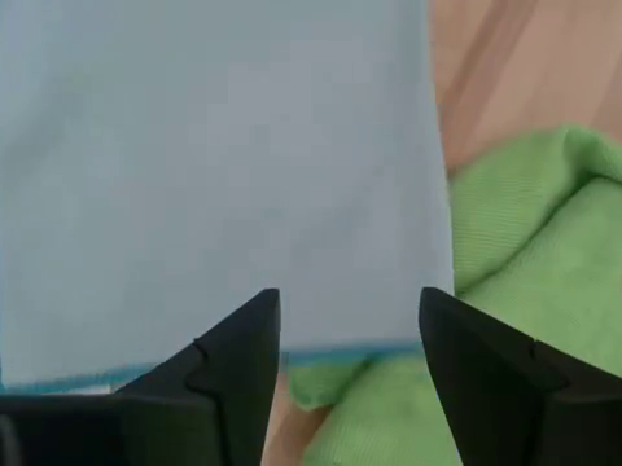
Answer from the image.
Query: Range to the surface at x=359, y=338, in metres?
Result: 0.194 meters.
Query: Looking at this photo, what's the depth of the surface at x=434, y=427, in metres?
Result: 0.184 meters.
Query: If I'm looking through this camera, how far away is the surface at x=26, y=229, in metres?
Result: 0.159 meters.
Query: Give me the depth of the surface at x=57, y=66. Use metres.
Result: 0.163 meters.
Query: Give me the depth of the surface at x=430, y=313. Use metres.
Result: 0.098 meters.
